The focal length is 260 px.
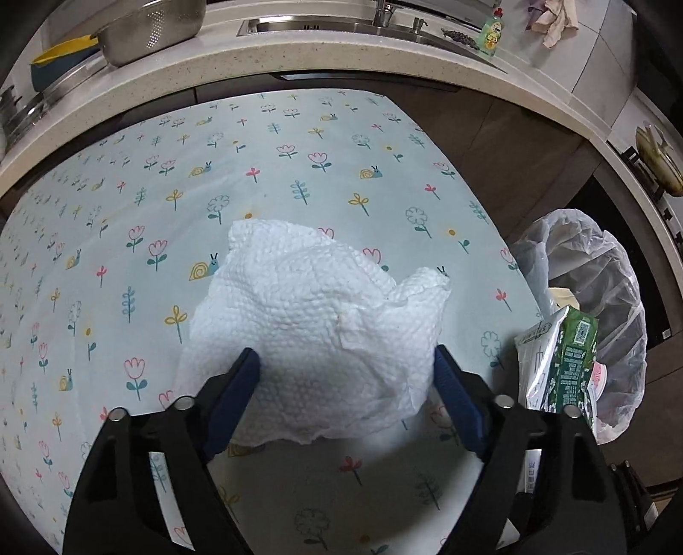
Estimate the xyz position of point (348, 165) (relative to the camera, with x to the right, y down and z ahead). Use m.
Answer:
(0.005, -0.086, 0.191)

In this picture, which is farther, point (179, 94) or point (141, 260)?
point (179, 94)

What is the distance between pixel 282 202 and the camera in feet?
0.544

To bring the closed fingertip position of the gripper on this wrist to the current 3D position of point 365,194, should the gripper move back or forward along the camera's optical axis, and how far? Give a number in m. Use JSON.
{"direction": "forward", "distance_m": 0.047}

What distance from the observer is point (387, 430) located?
0.349ft

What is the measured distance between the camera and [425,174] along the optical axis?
199 millimetres

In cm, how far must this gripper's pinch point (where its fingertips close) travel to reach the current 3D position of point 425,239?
8.6

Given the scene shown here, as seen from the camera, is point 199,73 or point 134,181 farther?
point 199,73

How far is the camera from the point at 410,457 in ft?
0.328

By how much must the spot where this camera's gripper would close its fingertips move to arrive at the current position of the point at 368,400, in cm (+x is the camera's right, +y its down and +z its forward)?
(1.1, 1.8, -2.7)

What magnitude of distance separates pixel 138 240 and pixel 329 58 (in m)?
0.298

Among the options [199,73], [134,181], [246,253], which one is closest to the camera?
[246,253]

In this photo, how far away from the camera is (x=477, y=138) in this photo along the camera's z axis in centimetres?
44.6

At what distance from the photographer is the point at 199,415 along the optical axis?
0.066 meters

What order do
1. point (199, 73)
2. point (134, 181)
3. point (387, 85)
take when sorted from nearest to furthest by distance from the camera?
point (134, 181)
point (199, 73)
point (387, 85)

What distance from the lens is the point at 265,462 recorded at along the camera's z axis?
93 millimetres

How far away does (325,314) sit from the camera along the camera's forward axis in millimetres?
111

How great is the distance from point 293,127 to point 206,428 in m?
0.242

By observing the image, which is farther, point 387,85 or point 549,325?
point 387,85

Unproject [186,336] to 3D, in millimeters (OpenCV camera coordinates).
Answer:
(-81, 31, 117)

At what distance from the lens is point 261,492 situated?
3.36 inches

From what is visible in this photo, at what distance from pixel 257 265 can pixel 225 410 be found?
0.070 m

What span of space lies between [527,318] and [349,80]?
0.345 m

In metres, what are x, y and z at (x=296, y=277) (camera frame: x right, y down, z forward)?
(-0.021, 0.000, 0.116)

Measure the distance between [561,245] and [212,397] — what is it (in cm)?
36.7

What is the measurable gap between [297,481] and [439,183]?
0.726 feet

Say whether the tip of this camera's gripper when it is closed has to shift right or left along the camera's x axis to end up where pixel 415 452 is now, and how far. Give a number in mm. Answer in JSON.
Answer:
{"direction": "right", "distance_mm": 35}
